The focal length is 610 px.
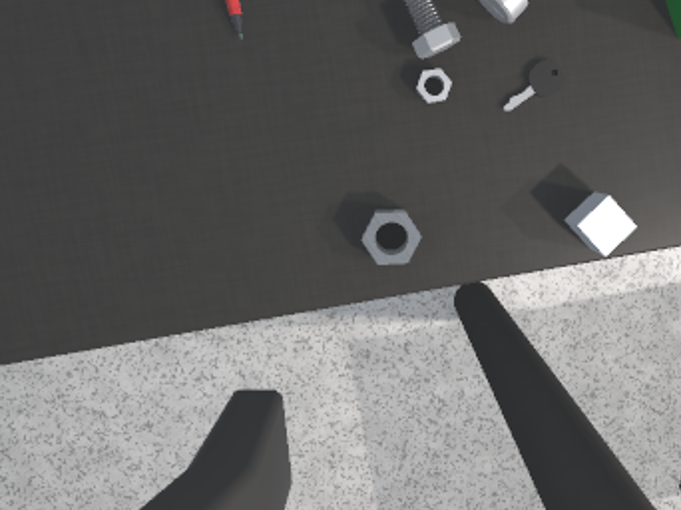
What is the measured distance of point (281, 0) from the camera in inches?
14.57

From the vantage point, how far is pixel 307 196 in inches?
15.39

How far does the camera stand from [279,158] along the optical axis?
0.388 m

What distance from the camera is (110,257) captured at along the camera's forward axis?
1.333 ft

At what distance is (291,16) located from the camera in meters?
0.371

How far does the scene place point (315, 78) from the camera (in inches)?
14.85

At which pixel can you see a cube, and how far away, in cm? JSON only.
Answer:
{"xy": [600, 224], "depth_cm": 35.4}

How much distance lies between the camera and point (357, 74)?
14.76 inches

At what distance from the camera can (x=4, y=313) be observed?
1.368 ft

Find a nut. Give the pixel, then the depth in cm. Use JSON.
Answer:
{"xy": [445, 86], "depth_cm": 36.2}

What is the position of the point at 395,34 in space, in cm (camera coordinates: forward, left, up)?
(36.9, -3.4, 13.7)

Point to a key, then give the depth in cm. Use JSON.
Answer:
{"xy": [540, 82], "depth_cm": 36.4}
